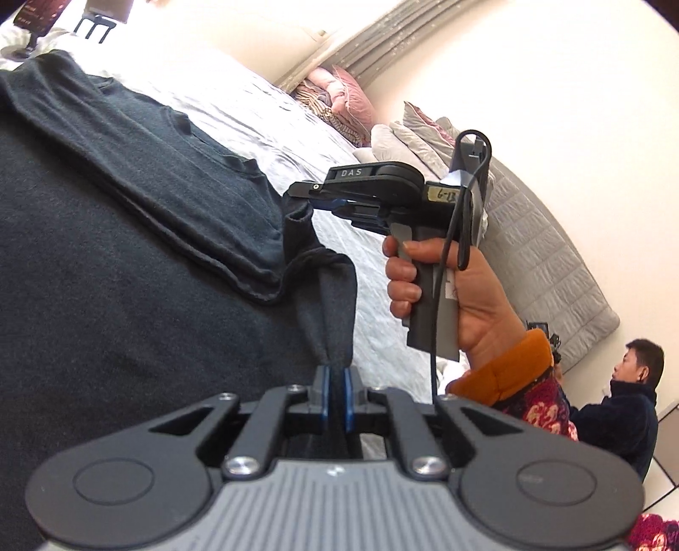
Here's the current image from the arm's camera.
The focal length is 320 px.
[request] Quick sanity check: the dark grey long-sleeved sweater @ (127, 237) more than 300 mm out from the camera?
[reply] No
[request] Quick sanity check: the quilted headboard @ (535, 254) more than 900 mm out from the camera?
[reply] Yes
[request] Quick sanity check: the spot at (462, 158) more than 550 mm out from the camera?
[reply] No
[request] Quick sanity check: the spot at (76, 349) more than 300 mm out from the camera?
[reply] No
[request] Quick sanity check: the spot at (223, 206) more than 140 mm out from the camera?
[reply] Yes
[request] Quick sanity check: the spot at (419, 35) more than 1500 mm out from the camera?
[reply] Yes
